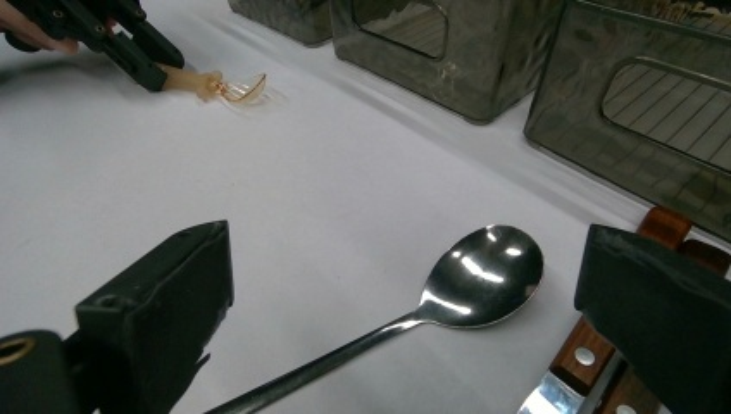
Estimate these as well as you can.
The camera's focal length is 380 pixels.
Less than 0.08 metres between the lens and pixel (292, 207)? True or false?
false
distance from pixel (292, 207) to pixel (490, 273)?
0.103 metres
how far away is pixel (219, 206) from the camera in this shot
0.200 metres
Estimate the camera's range to pixel (543, 219).
0.178 metres
